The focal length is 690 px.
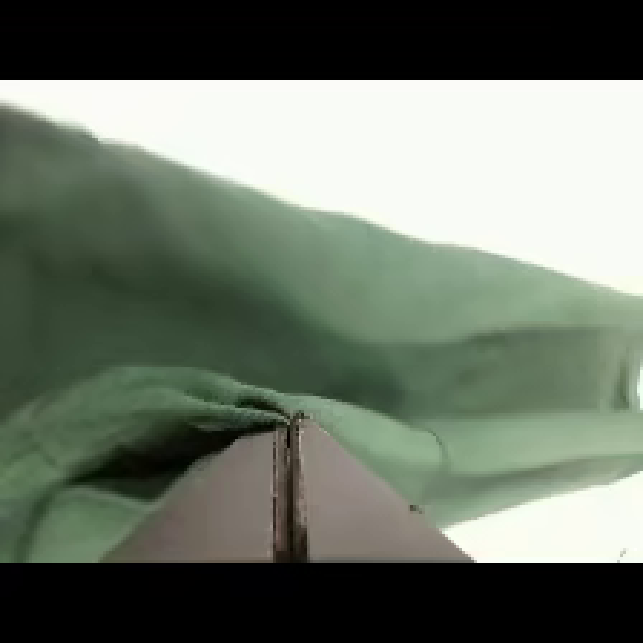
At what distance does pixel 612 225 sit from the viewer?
513 mm

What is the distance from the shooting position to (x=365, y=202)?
12.86 inches

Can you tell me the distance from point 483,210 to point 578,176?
0.361 ft

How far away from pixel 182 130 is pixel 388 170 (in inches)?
4.65

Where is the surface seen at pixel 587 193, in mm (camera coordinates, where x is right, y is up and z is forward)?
(198, 96, 475)

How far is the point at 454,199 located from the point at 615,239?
214 mm

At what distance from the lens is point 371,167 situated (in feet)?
1.06

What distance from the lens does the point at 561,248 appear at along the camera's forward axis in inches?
18.42

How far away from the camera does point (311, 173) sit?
30.0cm

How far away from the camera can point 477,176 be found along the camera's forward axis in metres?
0.38

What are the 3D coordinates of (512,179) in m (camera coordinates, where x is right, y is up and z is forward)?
(0.126, 0.091, 0.408)

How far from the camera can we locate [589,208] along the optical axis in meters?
0.48

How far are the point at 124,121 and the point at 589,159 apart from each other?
34.8 centimetres

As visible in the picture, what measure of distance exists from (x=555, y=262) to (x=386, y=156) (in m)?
0.20

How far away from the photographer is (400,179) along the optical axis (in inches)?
13.37

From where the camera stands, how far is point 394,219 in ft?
1.12

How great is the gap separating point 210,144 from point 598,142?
319 mm

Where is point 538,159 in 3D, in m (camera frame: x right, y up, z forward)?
(0.146, 0.106, 0.422)
